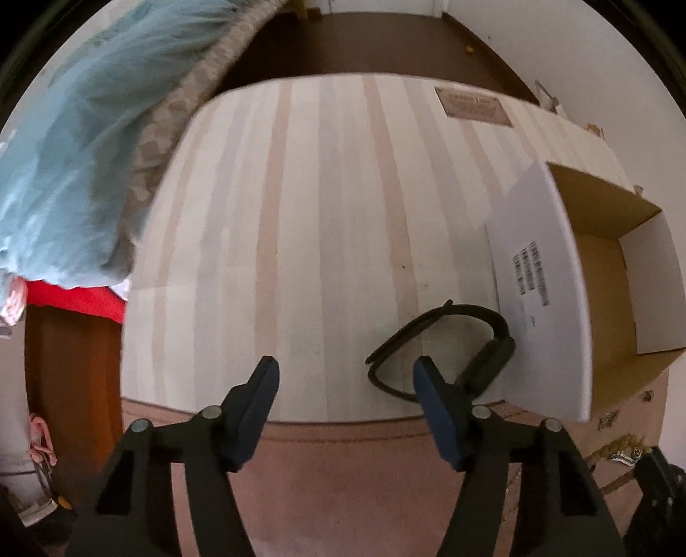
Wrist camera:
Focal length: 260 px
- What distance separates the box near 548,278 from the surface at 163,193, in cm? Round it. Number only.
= 28
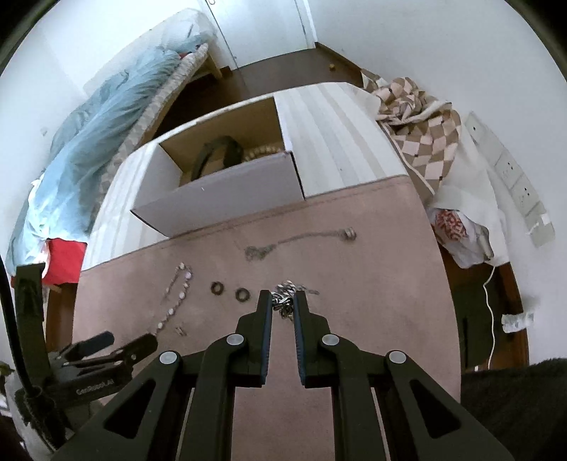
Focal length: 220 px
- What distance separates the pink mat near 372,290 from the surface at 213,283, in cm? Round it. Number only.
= 15
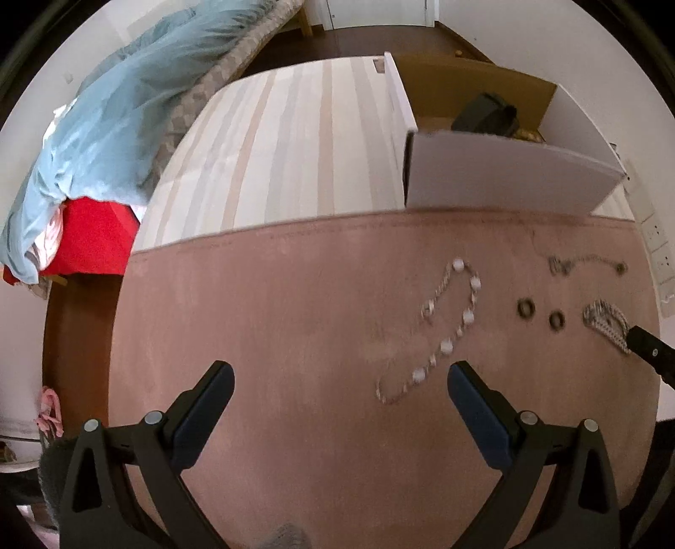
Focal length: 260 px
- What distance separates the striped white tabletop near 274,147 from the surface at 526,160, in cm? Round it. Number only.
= 21
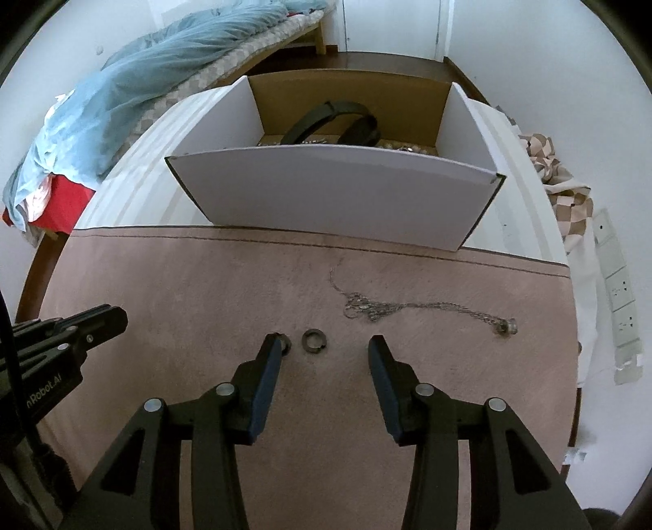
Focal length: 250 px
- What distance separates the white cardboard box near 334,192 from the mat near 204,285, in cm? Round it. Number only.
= 10
